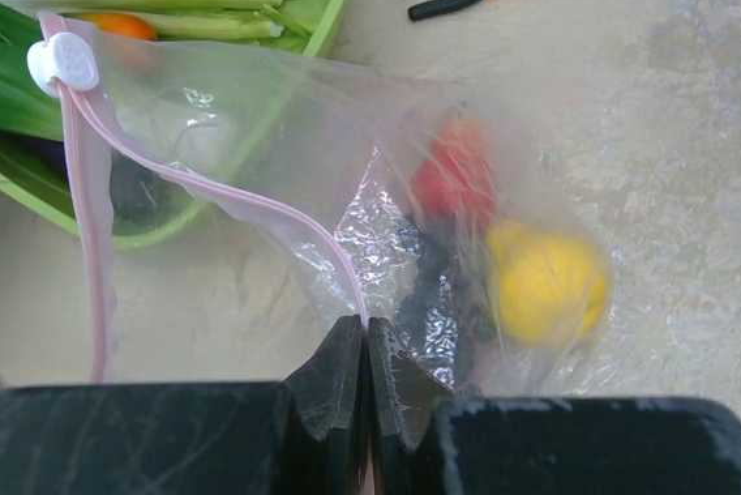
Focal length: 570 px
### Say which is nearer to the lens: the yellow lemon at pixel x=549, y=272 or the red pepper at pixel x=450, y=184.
the yellow lemon

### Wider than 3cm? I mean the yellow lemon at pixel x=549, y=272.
yes

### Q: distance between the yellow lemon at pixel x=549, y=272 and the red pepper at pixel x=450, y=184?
roughly 8.9cm

